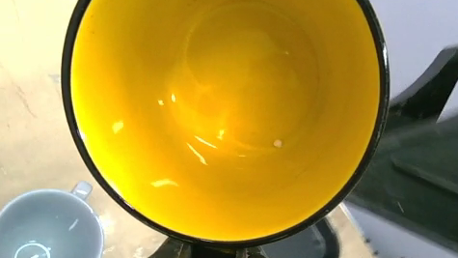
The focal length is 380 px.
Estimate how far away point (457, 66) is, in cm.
22.8
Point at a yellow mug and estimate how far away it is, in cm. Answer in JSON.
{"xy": [226, 61], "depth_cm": 14.5}
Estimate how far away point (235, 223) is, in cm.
12.0
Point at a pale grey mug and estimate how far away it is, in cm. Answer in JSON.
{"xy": [45, 235], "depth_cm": 34.9}
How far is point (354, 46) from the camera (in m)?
0.108
